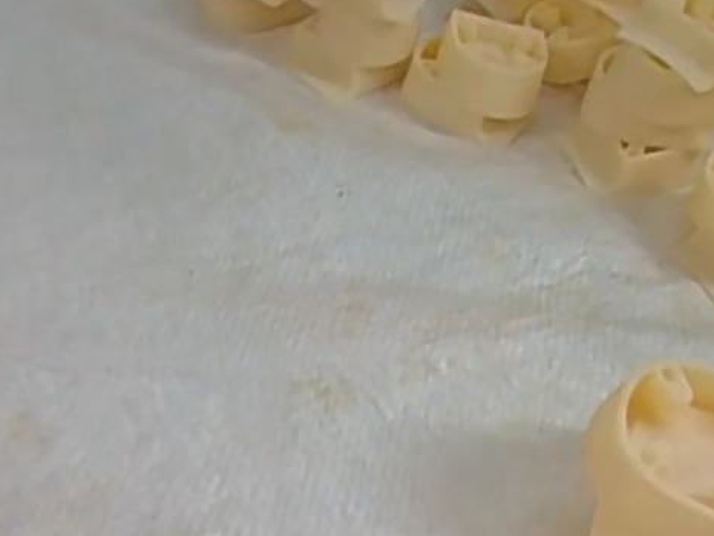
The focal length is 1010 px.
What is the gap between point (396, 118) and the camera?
0.472 m

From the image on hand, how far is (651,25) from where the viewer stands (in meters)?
0.421

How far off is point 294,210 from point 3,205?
11.2cm

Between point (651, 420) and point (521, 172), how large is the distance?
18.0 centimetres

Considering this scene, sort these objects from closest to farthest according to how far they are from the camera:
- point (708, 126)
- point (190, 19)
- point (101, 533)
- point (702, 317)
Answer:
point (101, 533), point (702, 317), point (708, 126), point (190, 19)

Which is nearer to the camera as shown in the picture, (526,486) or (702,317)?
(526,486)

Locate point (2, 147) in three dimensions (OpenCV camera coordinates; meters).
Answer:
(-0.145, -0.050, 0.424)

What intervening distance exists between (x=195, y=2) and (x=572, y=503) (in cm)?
32.5

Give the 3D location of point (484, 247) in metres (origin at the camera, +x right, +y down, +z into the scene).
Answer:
(0.052, -0.008, 0.407)

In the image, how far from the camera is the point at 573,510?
31.7 centimetres

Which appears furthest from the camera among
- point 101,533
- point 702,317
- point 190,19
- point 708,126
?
point 190,19

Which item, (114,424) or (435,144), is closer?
(114,424)

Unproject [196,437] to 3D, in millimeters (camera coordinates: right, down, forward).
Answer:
(-51, 54, 331)

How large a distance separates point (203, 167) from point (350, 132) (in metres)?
0.072

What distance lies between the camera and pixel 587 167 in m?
0.455

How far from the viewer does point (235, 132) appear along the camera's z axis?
44.0 cm

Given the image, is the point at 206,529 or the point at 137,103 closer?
the point at 206,529

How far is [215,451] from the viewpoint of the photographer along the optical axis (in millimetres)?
329

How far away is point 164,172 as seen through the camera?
1.378 ft

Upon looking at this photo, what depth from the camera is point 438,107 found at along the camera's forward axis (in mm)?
465

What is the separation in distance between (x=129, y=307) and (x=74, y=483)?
73 mm

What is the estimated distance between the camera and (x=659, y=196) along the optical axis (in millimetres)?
442

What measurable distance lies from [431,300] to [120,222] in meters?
0.125
